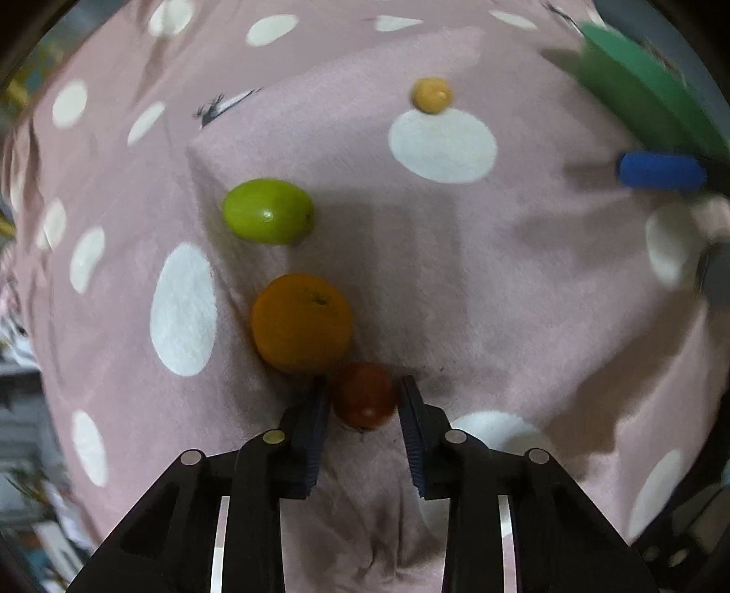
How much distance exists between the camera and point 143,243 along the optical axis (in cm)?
14.7

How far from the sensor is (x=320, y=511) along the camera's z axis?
8.9 cm

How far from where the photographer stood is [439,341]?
0.125 meters

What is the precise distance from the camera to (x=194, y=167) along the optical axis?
13.9cm

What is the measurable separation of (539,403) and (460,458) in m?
0.073

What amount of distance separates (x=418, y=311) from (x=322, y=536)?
11.0 cm

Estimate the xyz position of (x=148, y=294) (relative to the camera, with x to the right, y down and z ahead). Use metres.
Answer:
(-0.132, -0.010, 0.137)

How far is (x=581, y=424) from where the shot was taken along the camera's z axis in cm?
9.3

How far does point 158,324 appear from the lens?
129 mm

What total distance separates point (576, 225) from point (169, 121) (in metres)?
0.382

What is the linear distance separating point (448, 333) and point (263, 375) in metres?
0.083

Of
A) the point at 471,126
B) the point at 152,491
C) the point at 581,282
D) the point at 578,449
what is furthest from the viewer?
the point at 471,126

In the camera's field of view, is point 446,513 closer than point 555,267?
Yes

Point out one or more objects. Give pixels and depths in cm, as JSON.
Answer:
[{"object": "small tan fruit", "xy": [430, 94], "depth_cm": 13.5}, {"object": "green fruit", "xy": [268, 217], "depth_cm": 12.1}, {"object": "pink polka-dot cloth", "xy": [478, 282], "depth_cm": 12.7}, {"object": "small red fruit", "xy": [363, 396], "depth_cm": 10.4}, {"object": "orange", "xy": [301, 323], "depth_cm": 9.8}]

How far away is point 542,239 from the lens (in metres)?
0.124

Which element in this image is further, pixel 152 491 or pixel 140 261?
pixel 140 261

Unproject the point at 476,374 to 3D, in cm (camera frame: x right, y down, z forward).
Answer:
(5.2, 2.9, 11.9)

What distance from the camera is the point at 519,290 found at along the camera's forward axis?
123 mm
